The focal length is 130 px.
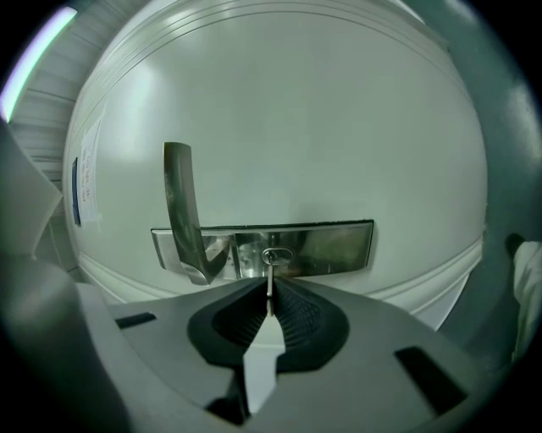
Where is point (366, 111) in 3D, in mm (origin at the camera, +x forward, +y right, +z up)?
(116, 123, 136)

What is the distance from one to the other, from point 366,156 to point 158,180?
0.924 feet

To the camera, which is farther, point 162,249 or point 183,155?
point 162,249

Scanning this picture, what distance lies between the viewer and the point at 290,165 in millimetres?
135

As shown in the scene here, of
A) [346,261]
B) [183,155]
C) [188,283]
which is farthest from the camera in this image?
[188,283]

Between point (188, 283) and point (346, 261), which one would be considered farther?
point (188, 283)

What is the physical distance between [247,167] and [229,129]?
0.053 m

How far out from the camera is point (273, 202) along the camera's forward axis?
0.143 meters

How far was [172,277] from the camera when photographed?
0.575 ft

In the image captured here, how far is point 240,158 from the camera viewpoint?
0.136 m

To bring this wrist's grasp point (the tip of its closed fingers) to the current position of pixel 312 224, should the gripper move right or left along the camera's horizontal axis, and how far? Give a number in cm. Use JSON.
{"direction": "right", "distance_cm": 5.4}

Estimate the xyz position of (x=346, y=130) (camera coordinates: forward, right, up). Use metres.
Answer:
(0.124, 0.089, 0.101)

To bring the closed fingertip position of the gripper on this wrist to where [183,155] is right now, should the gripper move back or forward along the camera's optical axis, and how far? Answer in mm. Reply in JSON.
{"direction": "back", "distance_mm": 20}

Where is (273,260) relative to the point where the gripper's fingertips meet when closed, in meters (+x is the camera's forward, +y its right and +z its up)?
(0.040, 0.008, -0.002)

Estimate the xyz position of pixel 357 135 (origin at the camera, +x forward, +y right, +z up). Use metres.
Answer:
(0.124, 0.104, 0.097)

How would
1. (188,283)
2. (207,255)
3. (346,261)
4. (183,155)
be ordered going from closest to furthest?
(183,155)
(207,255)
(346,261)
(188,283)

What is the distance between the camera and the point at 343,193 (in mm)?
138

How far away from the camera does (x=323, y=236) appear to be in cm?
14.0

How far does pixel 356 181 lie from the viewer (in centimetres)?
13.4

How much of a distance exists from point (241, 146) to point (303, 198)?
0.092 m

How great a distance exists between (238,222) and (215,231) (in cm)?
3.0

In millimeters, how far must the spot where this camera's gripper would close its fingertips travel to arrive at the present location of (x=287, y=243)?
48

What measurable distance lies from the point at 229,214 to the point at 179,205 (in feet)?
0.212

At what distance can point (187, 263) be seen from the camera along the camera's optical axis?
92 millimetres

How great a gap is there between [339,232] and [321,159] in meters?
0.086

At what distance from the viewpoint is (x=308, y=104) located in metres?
0.121
